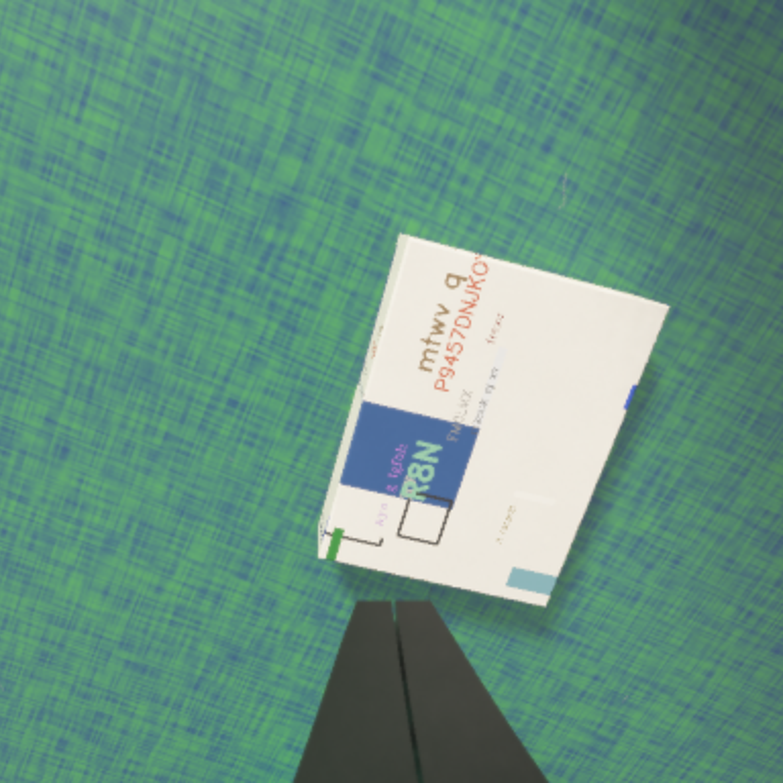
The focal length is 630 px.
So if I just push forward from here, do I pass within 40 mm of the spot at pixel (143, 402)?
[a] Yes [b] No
[b]

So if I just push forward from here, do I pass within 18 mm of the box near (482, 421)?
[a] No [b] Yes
[a]

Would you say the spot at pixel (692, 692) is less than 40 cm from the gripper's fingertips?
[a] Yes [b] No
[a]

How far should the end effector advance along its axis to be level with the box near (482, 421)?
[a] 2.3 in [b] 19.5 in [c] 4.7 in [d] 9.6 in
[a]

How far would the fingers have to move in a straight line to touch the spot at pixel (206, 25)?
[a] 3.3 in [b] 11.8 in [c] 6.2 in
[c]

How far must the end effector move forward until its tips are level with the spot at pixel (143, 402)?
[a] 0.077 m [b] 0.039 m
[a]

